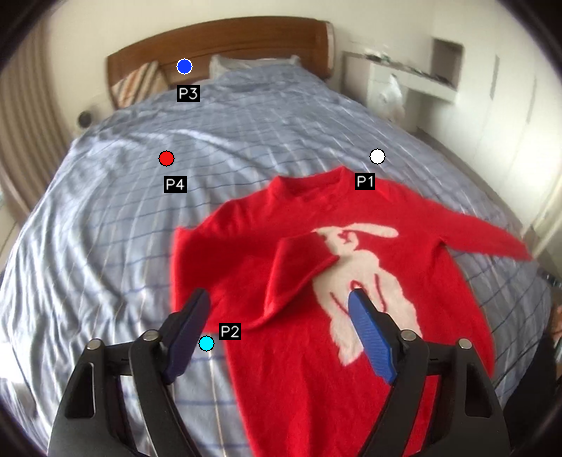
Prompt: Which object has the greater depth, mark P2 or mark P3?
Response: Mark P3

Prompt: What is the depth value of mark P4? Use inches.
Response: 19.3 inches

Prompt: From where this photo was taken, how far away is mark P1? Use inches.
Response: 17.7 inches

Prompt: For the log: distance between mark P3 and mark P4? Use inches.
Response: 47.2 inches

